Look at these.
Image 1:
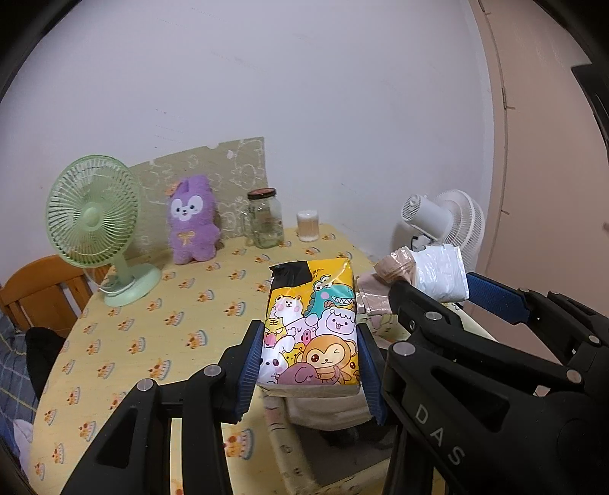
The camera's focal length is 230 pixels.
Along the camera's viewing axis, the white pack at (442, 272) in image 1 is one hundred twenty-four millimetres out.
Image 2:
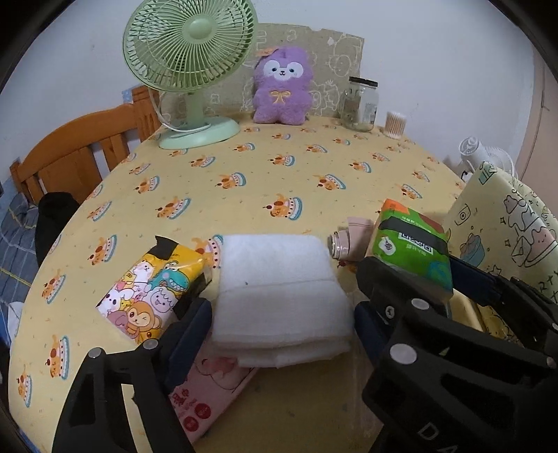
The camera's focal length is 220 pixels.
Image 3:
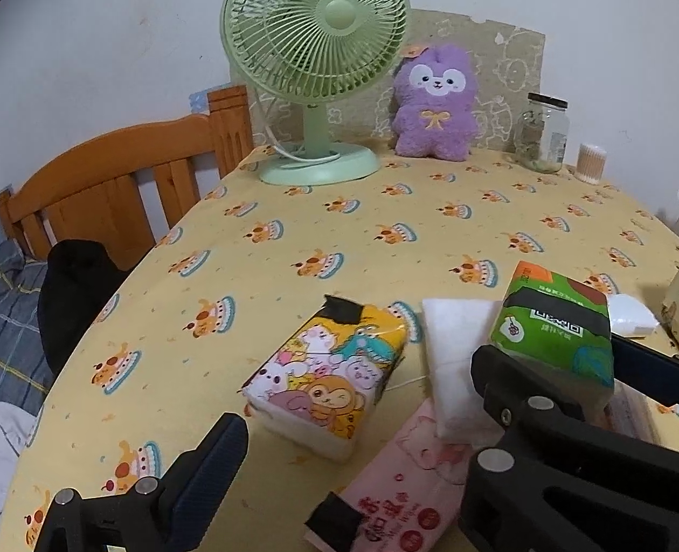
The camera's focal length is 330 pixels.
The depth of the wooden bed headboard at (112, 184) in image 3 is six hundred thirty-five millimetres.
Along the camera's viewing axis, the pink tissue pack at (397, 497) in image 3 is one hundred one millimetres out.
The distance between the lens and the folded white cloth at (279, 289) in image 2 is one hundred thirteen millimetres.
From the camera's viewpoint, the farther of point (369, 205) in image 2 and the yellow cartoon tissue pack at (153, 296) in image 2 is point (369, 205) in image 2.
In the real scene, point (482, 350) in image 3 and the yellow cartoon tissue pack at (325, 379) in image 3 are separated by sixty-four millimetres, point to point.
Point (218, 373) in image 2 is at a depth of ninety-four millimetres.
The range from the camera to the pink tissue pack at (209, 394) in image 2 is eighty-six millimetres.
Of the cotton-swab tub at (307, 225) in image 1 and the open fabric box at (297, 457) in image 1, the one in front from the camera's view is the open fabric box.
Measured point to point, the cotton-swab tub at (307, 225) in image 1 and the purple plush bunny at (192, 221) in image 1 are two hundred ninety millimetres apart.
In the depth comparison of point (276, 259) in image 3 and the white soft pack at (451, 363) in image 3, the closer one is the white soft pack at (451, 363) in image 3.
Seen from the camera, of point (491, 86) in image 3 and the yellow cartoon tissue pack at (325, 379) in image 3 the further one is point (491, 86) in image 3.
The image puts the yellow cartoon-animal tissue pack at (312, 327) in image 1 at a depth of one hundred eight millimetres.
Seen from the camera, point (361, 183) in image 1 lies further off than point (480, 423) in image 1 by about six hundred eighty millimetres.
